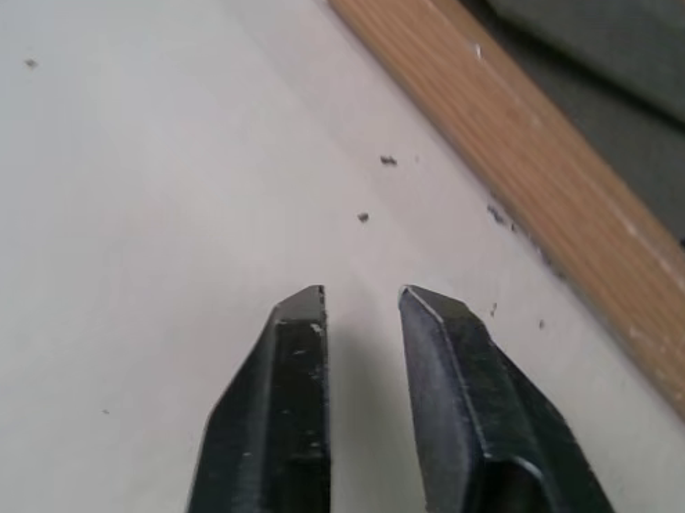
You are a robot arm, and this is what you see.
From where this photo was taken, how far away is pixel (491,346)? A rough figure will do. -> The camera is 8 cm from pixel (491,346).
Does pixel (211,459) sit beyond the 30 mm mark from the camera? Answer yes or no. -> Yes.
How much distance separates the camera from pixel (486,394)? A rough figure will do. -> Estimated at 7 cm.
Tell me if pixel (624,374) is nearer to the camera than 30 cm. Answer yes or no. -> Yes.
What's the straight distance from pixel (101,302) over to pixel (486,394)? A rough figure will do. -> Roughly 7 cm in a straight line.
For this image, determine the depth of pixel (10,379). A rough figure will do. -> I'd estimate 9 cm.
